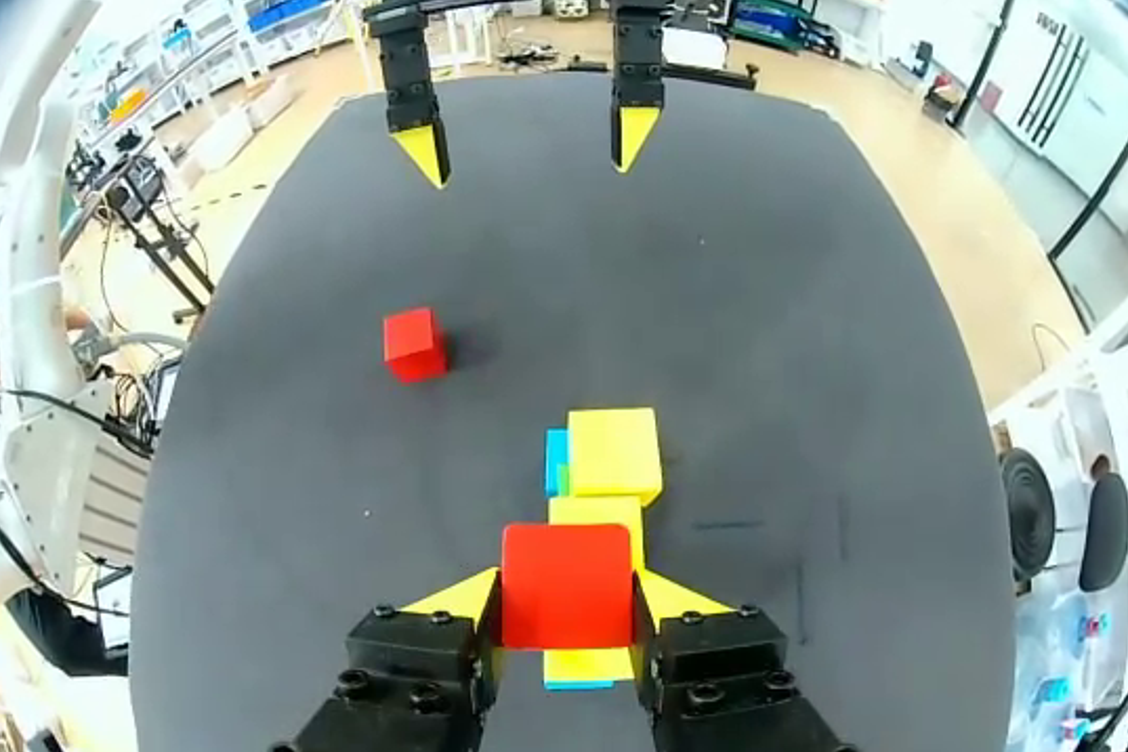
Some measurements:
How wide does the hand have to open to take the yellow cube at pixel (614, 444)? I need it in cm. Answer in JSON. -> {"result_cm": 3.0}
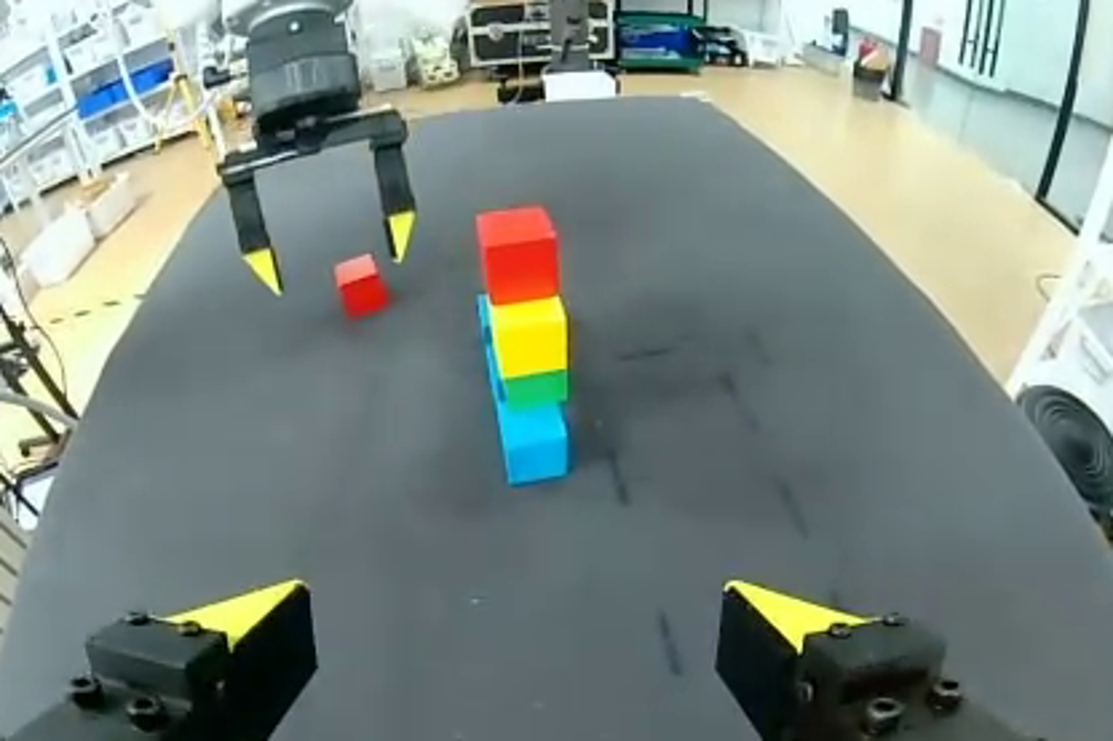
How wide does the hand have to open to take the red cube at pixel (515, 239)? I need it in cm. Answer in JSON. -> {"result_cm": 3.0}
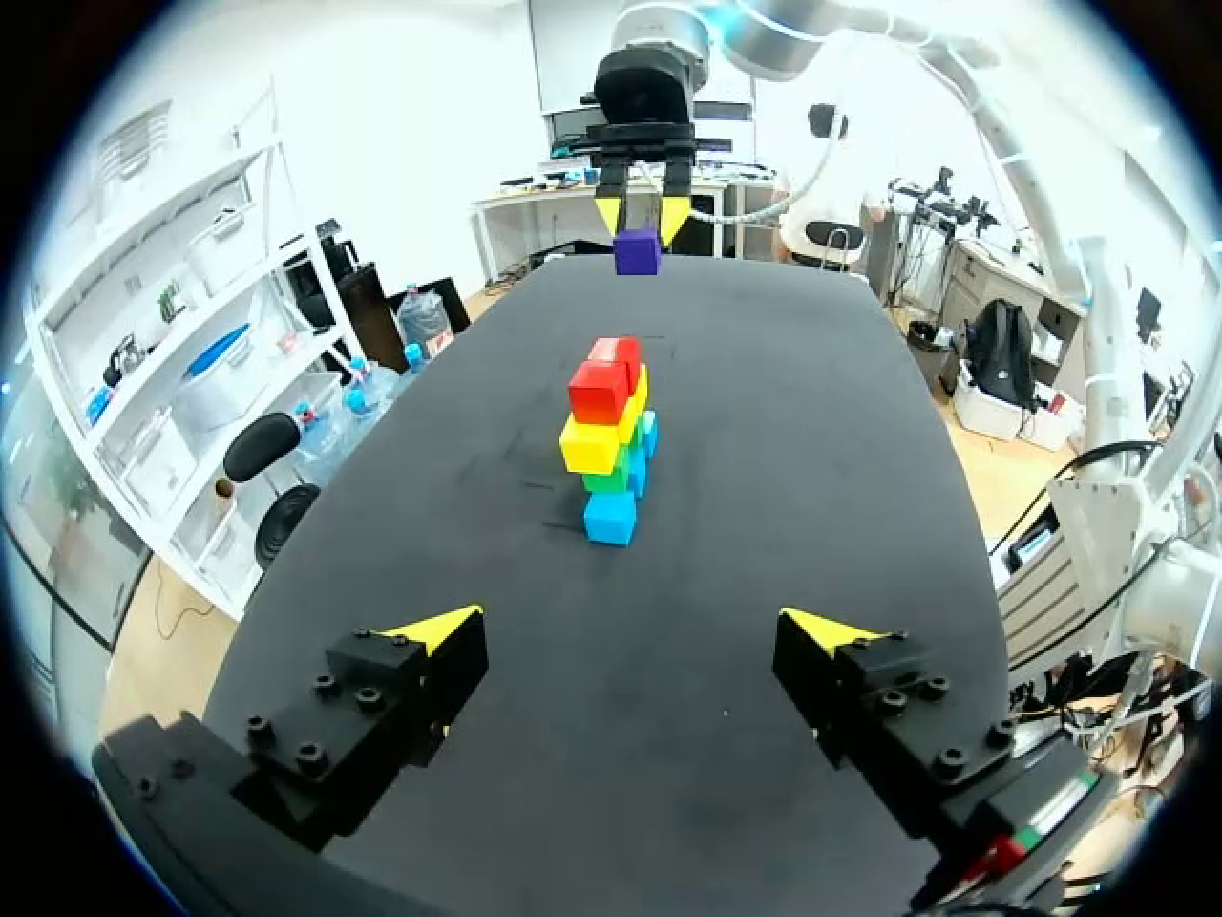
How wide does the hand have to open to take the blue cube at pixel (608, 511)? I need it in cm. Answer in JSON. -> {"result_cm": 3.7}
